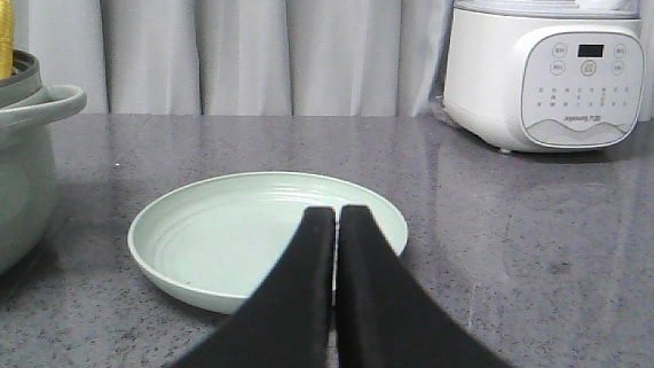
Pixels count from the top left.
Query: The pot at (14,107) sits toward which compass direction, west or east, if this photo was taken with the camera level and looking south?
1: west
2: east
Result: 2
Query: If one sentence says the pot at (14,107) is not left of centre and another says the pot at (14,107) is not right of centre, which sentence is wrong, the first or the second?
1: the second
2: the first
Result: 2
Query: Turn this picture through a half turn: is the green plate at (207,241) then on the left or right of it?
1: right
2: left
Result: 1
